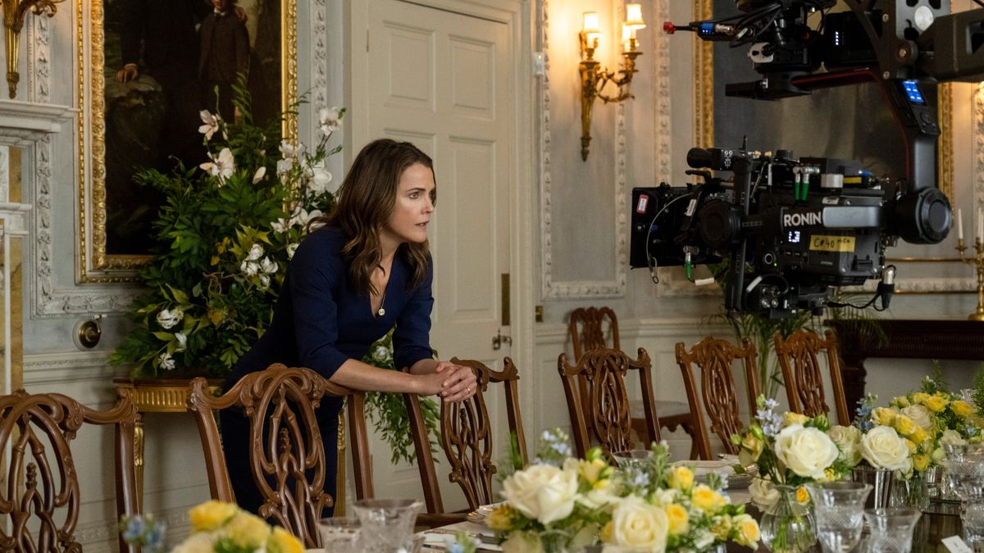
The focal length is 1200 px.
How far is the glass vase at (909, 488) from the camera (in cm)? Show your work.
Endpoints: (920, 471), (920, 510)
Real size ≈ 8.6 cm
Apparent size = 510 - 471 = 39 px
Distance = focal length * real size / apparent size = 1200 * 8.6 / 39 = 264.6 cm
